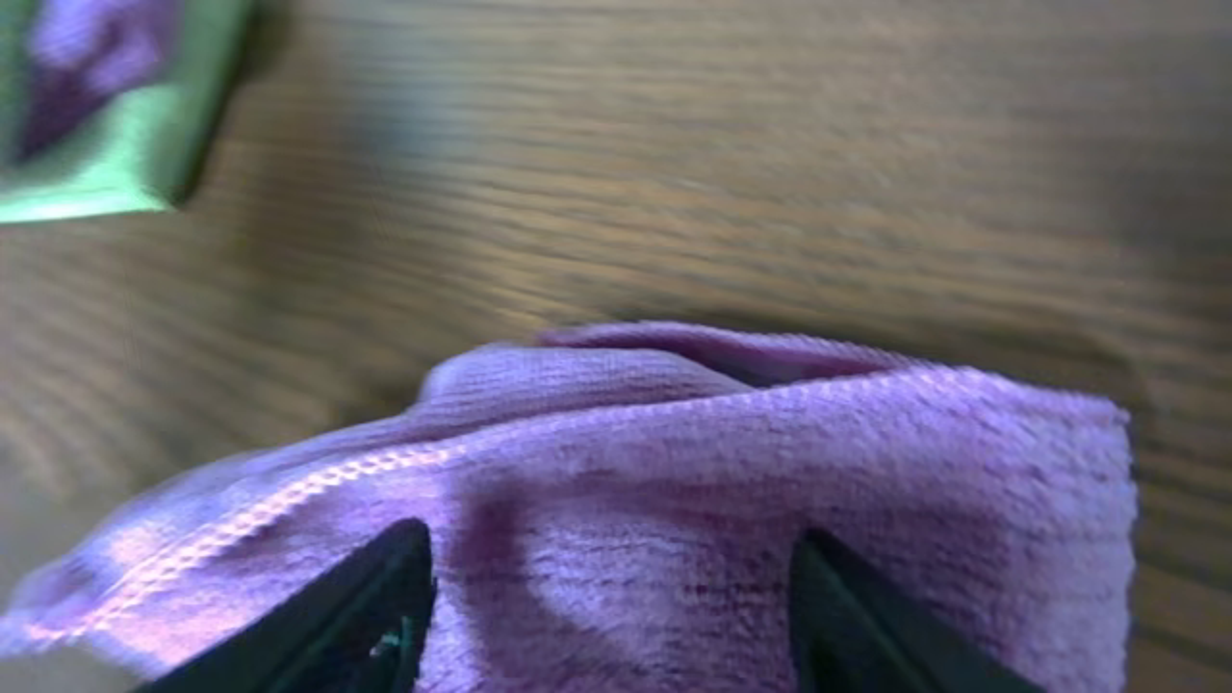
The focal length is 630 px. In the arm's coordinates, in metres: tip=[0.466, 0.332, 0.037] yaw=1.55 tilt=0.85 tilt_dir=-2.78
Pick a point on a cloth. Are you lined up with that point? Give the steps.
Cloth: pixel (618, 461)
Spot straight below the gripper: (609, 573)
Offset right in the picture ≈ 0.005 m
Offset up in the picture ≈ 0.015 m
Picture right, in the arm's axes = (cos(yaw), sin(yaw)) = (cos(1.55), sin(1.55)) = (0.021, 1.000)
Picture up, in the arm's axes = (-sin(yaw), cos(yaw)) = (-1.000, 0.021)
Move = offset right × picture right + offset up × picture up = 0.005 × (0.021, 1.000) + 0.015 × (-1.000, 0.021) = (-0.015, 0.005) m
Goal = tip + move = (0.466, 0.332) + (-0.015, 0.005) = (0.451, 0.337) m
Length of the move = √((-0.015)² + 0.005²) = 0.016 m
Lined up (within 0.02 m)? 0.016 < 0.02, so yes
